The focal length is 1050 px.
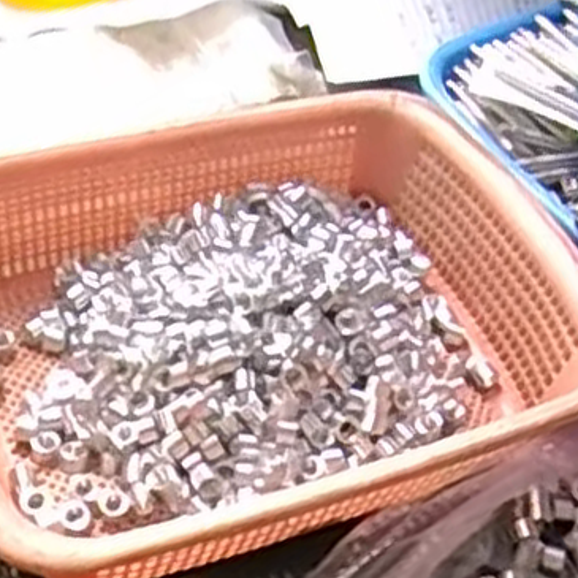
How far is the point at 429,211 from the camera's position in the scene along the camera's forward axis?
56.2 centimetres

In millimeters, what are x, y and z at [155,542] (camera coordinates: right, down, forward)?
(-46, 88, 360)

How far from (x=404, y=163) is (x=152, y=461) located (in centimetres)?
21.9

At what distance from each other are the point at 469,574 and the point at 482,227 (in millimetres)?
178

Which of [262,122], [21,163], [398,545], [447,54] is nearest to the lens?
[398,545]

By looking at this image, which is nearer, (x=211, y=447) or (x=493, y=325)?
(x=211, y=447)

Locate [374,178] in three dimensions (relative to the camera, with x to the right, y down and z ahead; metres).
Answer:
(0.046, -0.059, 0.569)

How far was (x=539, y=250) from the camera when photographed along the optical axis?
19.67 inches

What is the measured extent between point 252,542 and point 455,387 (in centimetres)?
13.5

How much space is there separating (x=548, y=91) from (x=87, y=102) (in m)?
0.255

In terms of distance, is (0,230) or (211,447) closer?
(211,447)

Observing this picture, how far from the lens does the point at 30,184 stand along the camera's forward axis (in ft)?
1.597

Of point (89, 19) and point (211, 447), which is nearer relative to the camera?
point (211, 447)

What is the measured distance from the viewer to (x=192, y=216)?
20.87 inches

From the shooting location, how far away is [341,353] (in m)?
0.479

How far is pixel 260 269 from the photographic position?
0.491 meters

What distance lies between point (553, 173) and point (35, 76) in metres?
0.294

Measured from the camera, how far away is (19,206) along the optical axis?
491mm

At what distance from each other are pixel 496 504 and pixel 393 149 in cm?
20.1

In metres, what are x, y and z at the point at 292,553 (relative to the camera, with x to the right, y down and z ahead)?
(0.001, 0.112, 0.441)

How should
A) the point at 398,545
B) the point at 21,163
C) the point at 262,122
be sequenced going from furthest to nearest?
the point at 262,122, the point at 21,163, the point at 398,545

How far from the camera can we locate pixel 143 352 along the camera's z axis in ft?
1.528

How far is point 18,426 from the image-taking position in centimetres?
45.5
